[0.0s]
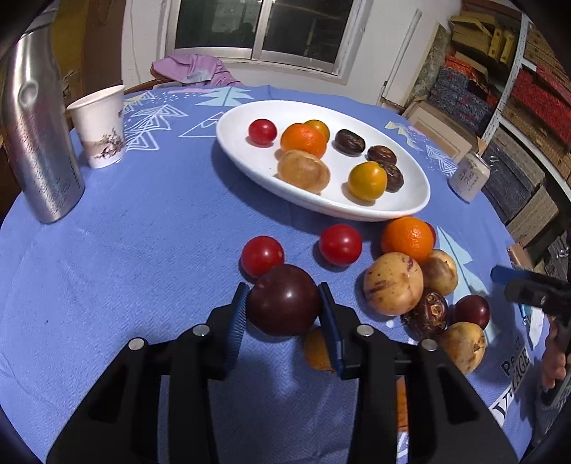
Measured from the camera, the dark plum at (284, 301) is 9.8 cm away.
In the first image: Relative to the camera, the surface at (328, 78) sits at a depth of 110.6 cm.
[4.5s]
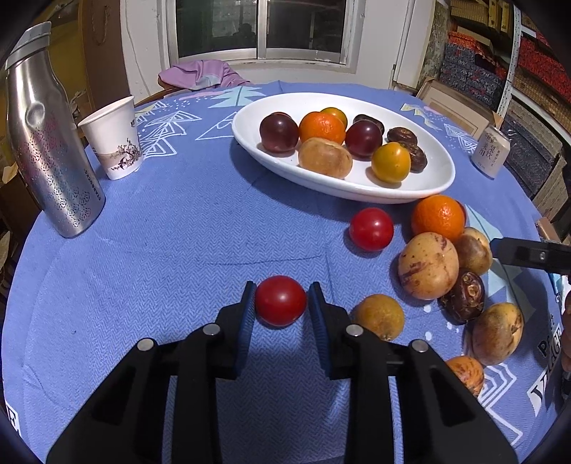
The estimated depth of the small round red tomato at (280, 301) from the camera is 10.4 cm.
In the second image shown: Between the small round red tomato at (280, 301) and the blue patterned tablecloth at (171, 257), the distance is 8.5 cm.
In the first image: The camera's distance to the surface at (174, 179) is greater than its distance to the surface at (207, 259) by 4.4 cm.
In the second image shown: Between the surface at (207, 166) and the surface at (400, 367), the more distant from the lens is the surface at (207, 166).
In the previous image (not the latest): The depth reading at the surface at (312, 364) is 10.7 cm.
